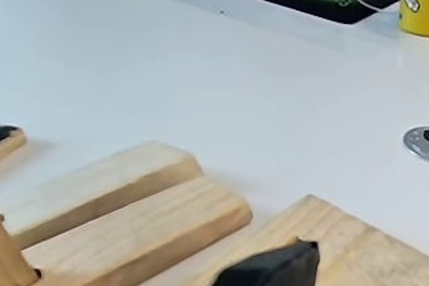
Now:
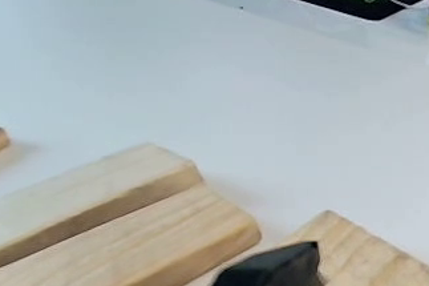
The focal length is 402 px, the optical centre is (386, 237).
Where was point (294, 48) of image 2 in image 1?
[274, 51]
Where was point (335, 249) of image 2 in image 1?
[316, 224]
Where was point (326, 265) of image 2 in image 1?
[308, 235]
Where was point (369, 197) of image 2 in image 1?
[344, 184]
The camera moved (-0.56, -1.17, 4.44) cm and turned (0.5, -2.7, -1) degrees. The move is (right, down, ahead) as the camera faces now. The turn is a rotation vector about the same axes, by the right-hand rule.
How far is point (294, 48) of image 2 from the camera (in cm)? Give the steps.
Same point in image 1: (274, 51)
Lens distortion: small
Without the rotation = (274, 51) rotated by (-0.5, 2.7, 1) degrees = (298, 56)
Disparity in y = 56 - 48 = 8 px, too small to triangulate
Depth ~ 42.0 cm
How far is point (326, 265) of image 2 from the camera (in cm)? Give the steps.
Same point in image 1: (308, 235)
Lens distortion: small
Without the rotation = (308, 235) rotated by (-0.5, 2.7, 1) degrees = (328, 237)
Disparity in y = 237 - 265 = -28 px
Pixels from centre = 237 - 237 = 0 px
Depth = (focal length * move down - pixels from centre * move ahead) / disparity = (402 * (-1.17) - 0 * 4.44) / (-28) = (-470.34 - 0) / (-28) = -470.34 / (-28) = 16.8 cm
